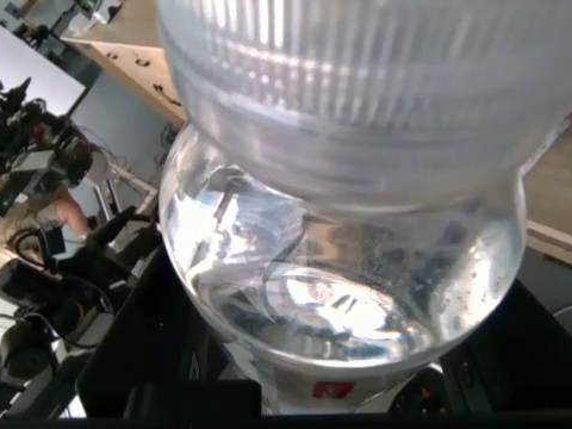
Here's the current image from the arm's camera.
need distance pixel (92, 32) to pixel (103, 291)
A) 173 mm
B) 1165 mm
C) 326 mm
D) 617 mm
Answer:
B
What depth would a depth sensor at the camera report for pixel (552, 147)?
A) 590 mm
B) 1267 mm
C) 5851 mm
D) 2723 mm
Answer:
A
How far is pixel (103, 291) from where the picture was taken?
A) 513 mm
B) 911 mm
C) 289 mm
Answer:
A
